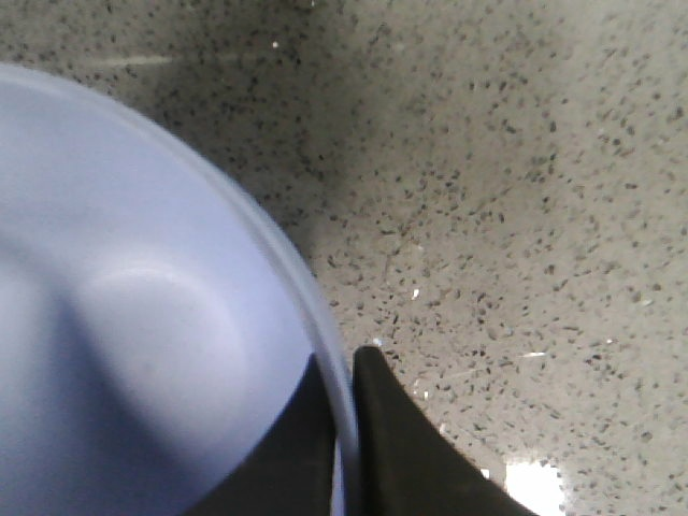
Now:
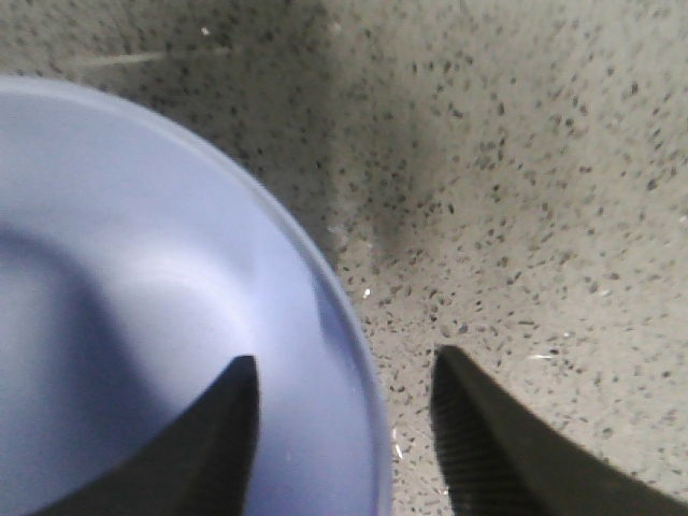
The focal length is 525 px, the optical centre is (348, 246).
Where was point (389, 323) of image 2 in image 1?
[438, 323]
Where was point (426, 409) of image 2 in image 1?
[469, 408]
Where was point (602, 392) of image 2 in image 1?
[642, 398]
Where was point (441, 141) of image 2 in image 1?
[493, 152]
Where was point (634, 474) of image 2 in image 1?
[672, 477]
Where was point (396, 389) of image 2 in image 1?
[442, 388]
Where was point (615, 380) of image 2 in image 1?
[655, 386]
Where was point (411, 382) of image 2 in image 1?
[456, 381]
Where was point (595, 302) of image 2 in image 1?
[637, 310]
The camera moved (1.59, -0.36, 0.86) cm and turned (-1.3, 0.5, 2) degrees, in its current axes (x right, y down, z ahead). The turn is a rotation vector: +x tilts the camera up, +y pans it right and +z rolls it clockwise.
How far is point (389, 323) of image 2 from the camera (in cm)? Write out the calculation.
Same point in image 1: (438, 323)
Lens distortion: small
Corrected for the turn = (438, 323) rotated by (1.3, -0.5, -2) degrees = (435, 308)
Parallax in x = 435 - 389 = 46 px
Pixels from centre = 435 - 348 = 87 px
Depth = (focal length · move right - pixels from centre · move ahead) / parallax = (525 · 1.59 - 87 · 0.86) / 46 = (834.75 - 74.82) / 46 = 759.93 / 46 = 16.5 cm
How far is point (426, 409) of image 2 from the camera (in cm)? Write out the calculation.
Same point in image 1: (469, 408)
Lens distortion: small
Corrected for the turn = (469, 408) rotated by (1.3, -0.5, -2) degrees = (469, 391)
Parallax in x = 469 - 426 = 43 px
Pixels from centre = 469 - 348 = 121 px
Depth = (focal length · move right - pixels from centre · move ahead) / parallax = (525 · 1.59 - 121 · 0.86) / 43 = (834.75 - 104.06) / 43 = 730.69 / 43 = 17.0 cm
